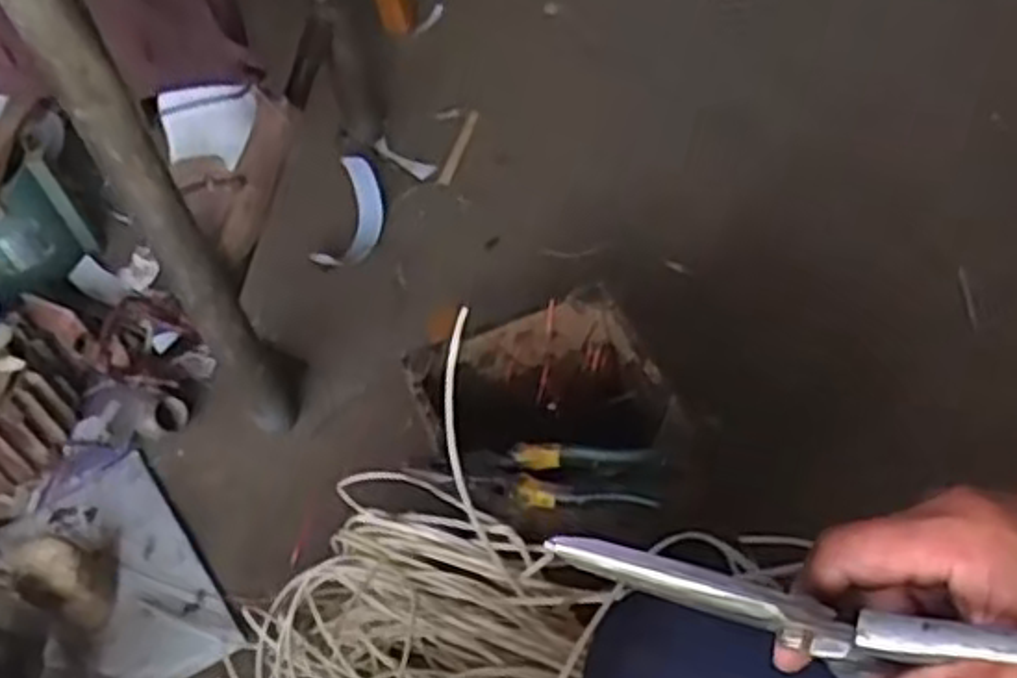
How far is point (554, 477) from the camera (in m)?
0.798
